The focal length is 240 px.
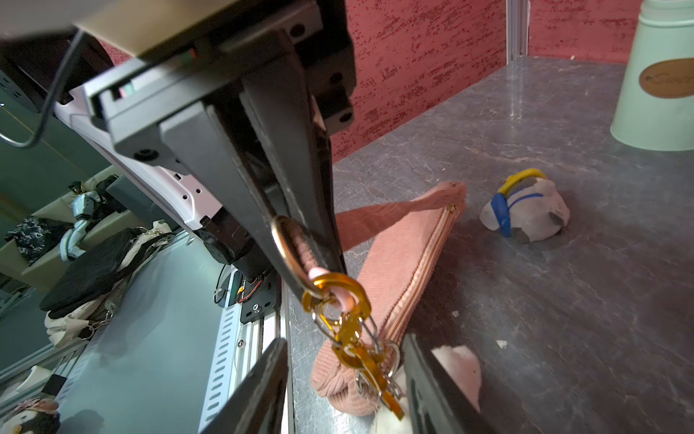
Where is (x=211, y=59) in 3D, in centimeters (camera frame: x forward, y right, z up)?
(8.3, -4.5, 4.8)

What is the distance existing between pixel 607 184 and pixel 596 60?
38.8cm

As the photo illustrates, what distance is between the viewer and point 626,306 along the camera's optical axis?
21.9cm

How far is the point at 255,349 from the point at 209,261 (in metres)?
0.30

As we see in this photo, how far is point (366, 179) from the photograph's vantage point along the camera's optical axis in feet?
1.76

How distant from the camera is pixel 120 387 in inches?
16.34

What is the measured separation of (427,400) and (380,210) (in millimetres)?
97

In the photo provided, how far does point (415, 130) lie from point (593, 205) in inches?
14.42

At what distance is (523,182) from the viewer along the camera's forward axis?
0.953 feet

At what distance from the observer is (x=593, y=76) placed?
449 mm

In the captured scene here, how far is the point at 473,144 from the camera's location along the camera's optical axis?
0.46m

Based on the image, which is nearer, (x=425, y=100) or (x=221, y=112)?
(x=221, y=112)

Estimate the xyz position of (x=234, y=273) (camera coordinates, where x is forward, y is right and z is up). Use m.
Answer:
(0.479, -0.213, -0.113)

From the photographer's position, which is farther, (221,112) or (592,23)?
(592,23)

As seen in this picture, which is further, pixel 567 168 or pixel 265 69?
pixel 567 168

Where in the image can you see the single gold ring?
(287, 247)

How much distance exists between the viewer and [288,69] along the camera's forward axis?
81 mm

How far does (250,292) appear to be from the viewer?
424 mm
